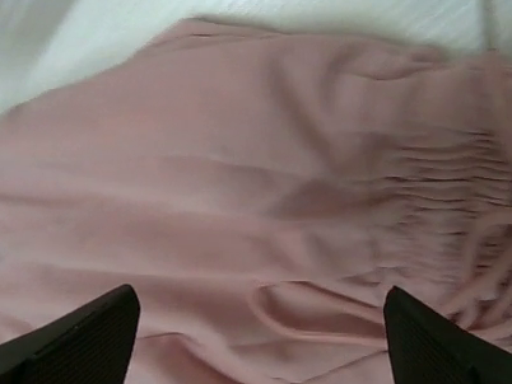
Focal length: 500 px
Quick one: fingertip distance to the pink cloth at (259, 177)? The Euclidean distance from the gripper fingertips to the pink cloth at (259, 177) is 2.8 inches.
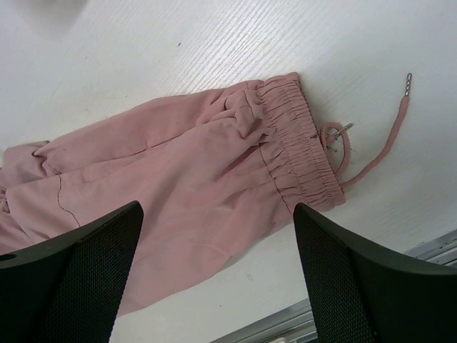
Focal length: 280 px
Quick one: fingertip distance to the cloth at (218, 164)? The Euclidean distance from the gripper fingertips to the cloth at (218, 164) is 3.8 inches.
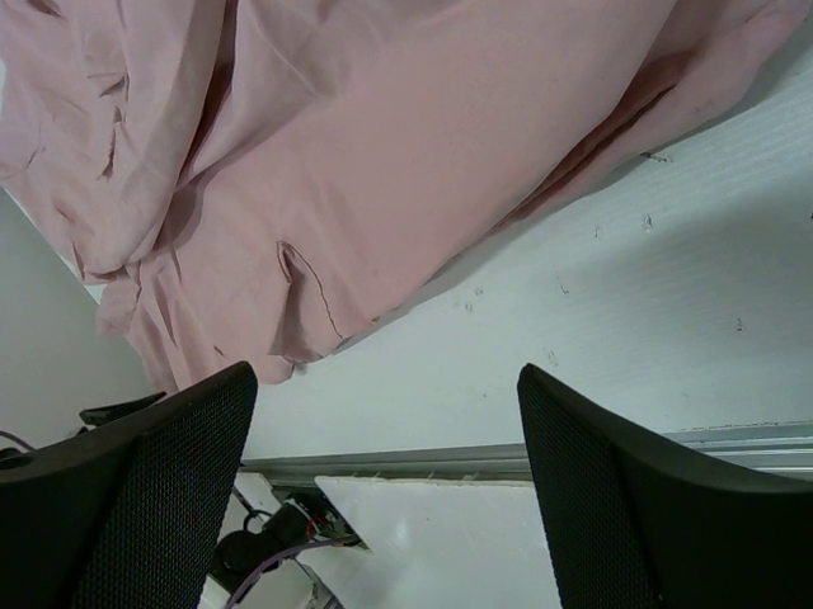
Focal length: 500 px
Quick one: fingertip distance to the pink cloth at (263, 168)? The Euclidean distance from the gripper fingertips to the pink cloth at (263, 168) is 8.5 inches.
